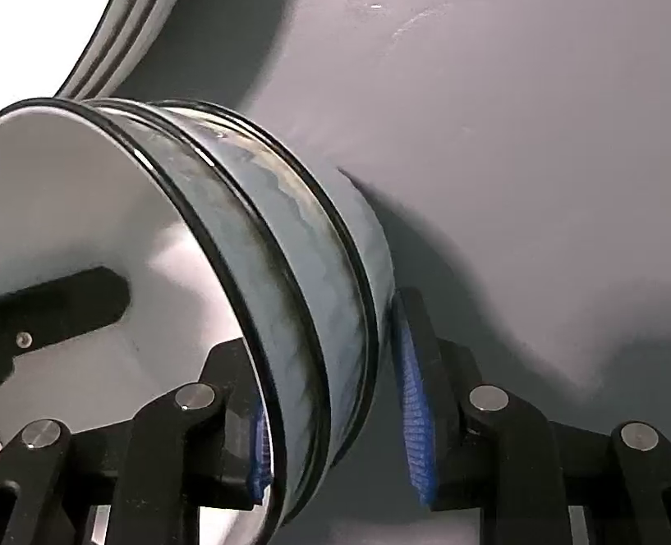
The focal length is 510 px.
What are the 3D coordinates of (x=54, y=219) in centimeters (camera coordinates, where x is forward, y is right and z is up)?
(12.4, -7.7, 1.2)

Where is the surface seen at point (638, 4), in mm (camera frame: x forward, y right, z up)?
(111, 88, 72)

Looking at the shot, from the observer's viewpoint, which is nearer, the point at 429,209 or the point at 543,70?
the point at 543,70

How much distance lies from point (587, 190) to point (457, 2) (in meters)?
0.07

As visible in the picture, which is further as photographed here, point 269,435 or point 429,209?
point 429,209

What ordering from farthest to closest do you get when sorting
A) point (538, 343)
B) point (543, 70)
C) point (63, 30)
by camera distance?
point (63, 30), point (538, 343), point (543, 70)

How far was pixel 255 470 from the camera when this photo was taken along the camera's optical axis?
0.07m

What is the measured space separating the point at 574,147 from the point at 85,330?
0.496ft

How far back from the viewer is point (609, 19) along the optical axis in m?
0.12

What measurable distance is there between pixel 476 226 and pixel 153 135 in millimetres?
99

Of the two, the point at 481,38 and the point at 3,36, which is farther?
the point at 3,36

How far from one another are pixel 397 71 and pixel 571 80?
0.05m

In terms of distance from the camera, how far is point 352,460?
186 millimetres

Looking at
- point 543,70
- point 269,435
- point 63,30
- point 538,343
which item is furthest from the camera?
point 63,30

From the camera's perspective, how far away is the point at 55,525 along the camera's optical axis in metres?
0.06

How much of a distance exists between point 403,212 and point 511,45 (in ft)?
0.20

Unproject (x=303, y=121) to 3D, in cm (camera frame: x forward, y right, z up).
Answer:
(15.9, -1.1, 4.9)

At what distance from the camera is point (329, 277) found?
0.10 m

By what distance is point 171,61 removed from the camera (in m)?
0.17

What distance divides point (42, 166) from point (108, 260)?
38 mm

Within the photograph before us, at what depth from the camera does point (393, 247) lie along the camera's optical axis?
15.8cm

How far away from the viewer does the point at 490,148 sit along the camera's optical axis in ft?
0.46

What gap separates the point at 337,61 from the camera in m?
0.15
